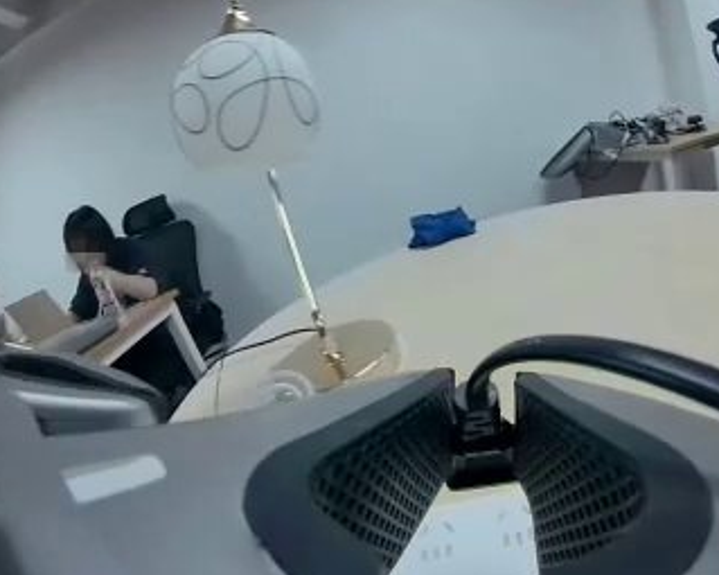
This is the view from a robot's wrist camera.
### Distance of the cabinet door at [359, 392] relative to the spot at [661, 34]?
This photo doesn't show any cabinet door.

### Find the black plug. Give the pixel, then the depth in cm.
[483, 434], 10.2 centimetres

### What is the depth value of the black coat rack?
I don't see any black coat rack in this image.

### Give me the depth of the spot at [688, 147].
The spot at [688, 147] sits about 89.5 centimetres away.

